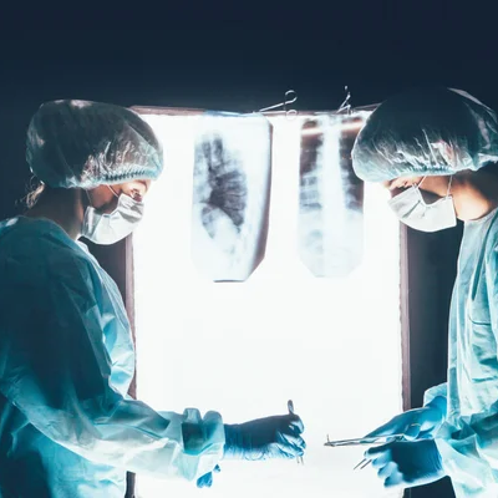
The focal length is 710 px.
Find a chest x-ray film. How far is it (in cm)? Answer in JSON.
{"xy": [230, 194], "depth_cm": 145.2}
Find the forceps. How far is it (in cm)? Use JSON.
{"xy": [365, 443], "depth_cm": 140.6}
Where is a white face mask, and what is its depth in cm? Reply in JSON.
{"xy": [423, 211], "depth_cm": 142.5}
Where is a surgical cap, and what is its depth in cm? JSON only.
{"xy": [427, 136], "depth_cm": 134.1}
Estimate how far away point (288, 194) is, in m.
1.501
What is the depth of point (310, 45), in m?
1.632
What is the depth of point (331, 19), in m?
1.629
